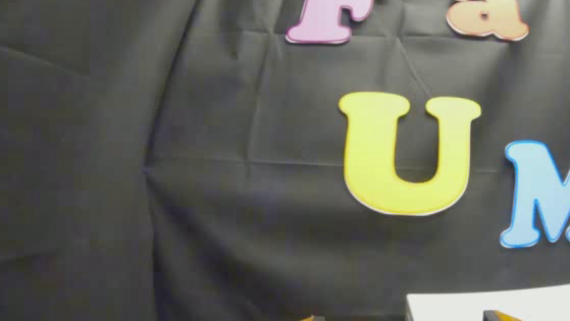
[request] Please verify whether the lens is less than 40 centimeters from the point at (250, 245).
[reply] No.
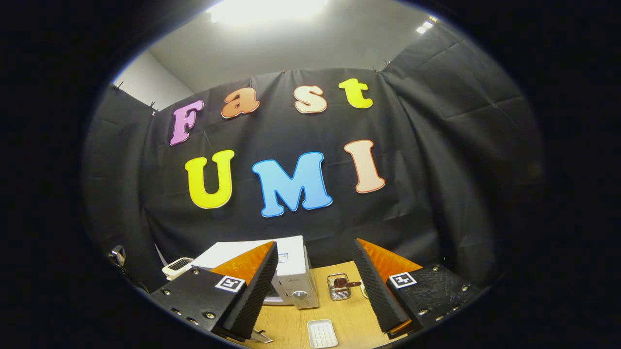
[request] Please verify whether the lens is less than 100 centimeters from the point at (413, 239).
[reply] Yes.
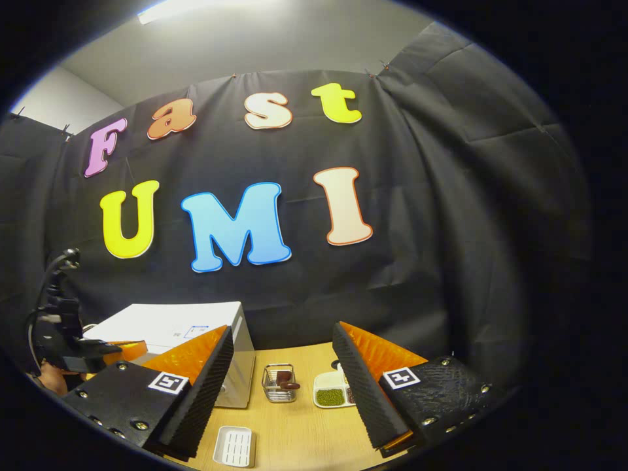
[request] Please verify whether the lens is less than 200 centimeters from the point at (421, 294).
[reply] Yes.
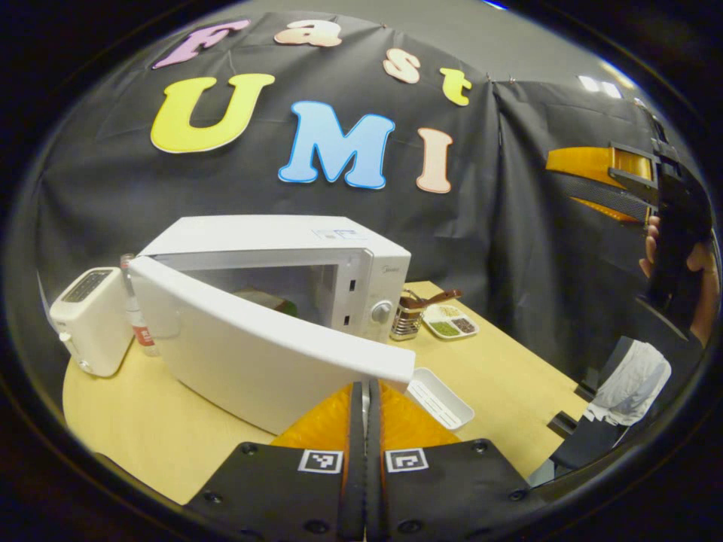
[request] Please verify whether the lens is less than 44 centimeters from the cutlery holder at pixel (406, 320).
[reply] No.
